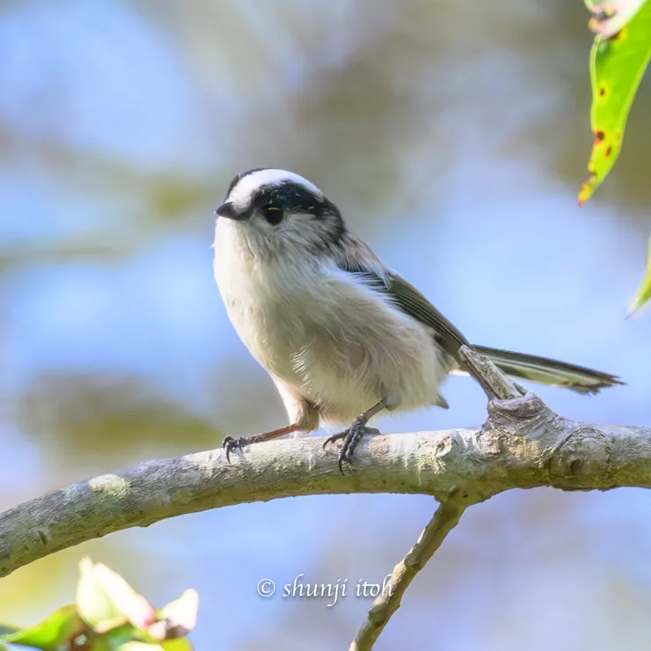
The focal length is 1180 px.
- which is nearer, the small twig at <406, 574> or the bird at <340, 315>
- the small twig
